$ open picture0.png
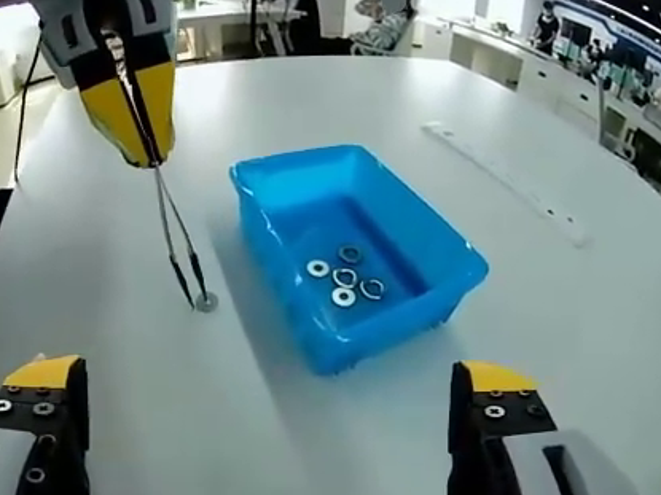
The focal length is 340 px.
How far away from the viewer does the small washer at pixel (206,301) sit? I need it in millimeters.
Roughly 212 mm.
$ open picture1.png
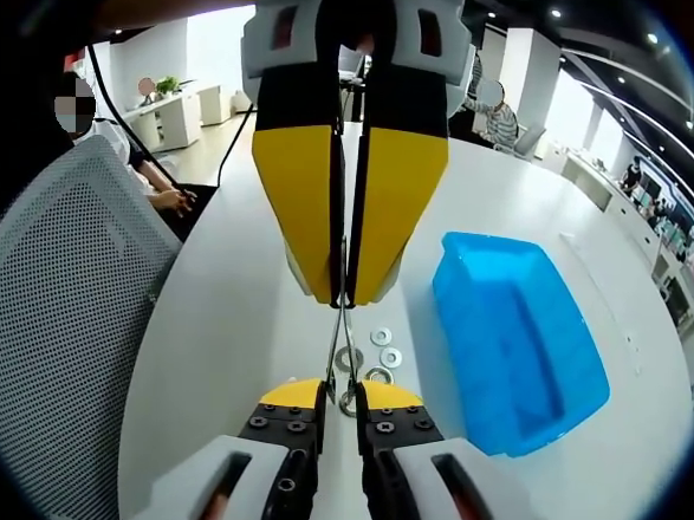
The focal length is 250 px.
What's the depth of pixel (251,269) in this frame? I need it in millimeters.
Roughly 208 mm.
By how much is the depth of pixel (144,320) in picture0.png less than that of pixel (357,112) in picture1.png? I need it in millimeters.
636 mm.
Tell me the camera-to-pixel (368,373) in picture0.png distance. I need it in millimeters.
Roughly 195 mm.
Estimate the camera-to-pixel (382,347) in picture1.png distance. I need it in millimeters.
Roughly 168 mm.
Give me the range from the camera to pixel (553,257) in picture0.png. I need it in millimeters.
Roughly 298 mm.
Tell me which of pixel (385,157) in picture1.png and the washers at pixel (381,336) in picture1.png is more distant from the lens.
The washers at pixel (381,336) in picture1.png.
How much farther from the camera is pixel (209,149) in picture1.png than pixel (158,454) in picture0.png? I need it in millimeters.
2180 mm.
